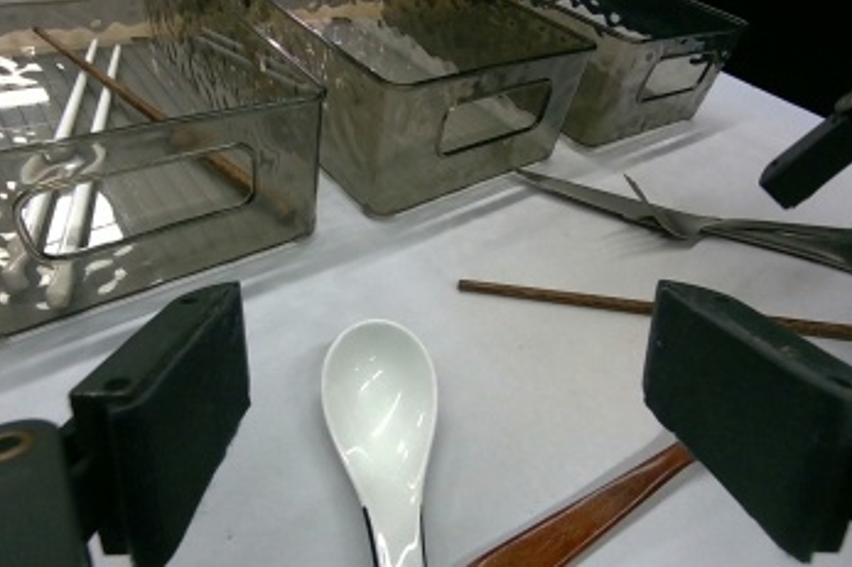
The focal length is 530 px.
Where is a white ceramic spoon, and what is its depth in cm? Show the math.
Location: (381, 408)
Endpoints: (332, 443), (430, 443)
Size in pixels = 430 - 332 = 98 px
True size ≈ 3.4 cm
Depth = focal length × true size / size in pixels = 530 × 3.4 / 98 = 18.4 cm
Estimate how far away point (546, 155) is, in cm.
34.9
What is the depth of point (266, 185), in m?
0.228
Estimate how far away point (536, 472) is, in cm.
19.2
